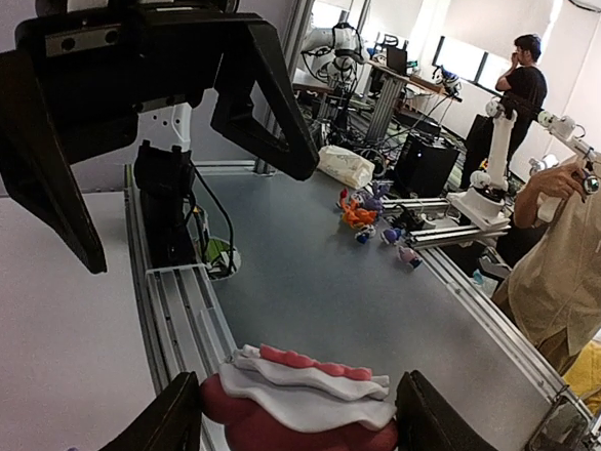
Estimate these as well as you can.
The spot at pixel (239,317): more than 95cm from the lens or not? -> No
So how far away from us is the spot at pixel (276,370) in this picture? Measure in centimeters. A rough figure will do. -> Approx. 8cm
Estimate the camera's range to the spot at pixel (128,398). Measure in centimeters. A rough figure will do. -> Approx. 33cm
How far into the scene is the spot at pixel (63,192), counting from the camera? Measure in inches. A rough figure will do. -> Approx. 3in
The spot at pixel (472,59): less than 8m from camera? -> Yes
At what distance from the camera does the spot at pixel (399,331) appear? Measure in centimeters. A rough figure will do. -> Approx. 51cm
